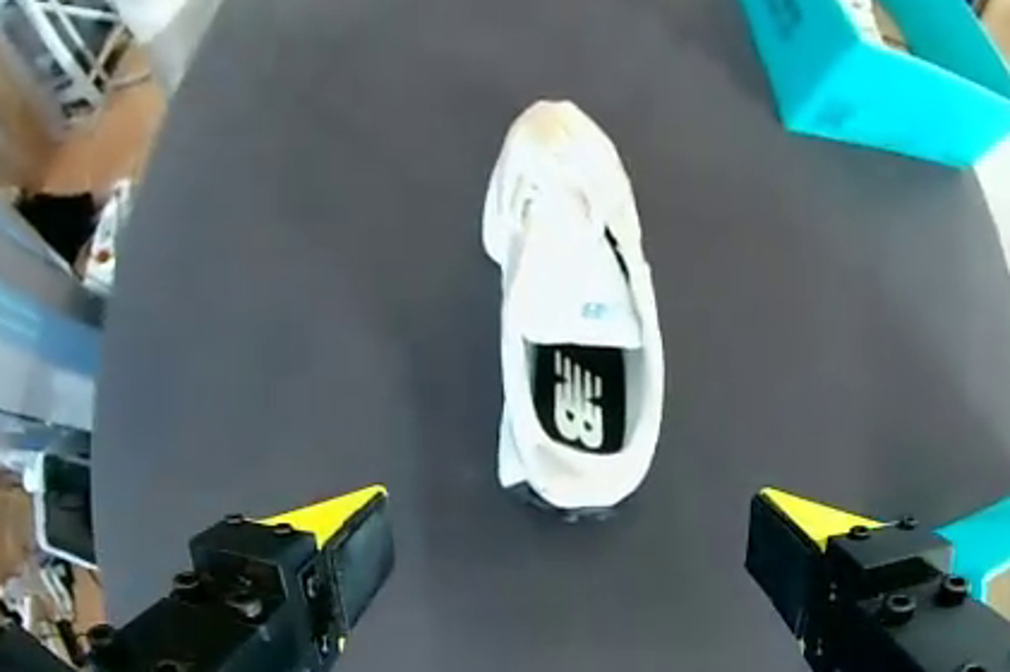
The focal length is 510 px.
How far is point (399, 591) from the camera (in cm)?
29.1
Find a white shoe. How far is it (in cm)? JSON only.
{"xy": [576, 327], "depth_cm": 26.5}
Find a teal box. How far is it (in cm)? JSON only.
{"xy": [864, 49], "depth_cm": 32.8}
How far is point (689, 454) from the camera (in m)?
0.346
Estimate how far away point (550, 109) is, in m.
0.343
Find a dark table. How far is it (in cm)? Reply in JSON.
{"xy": [313, 205], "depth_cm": 36.3}
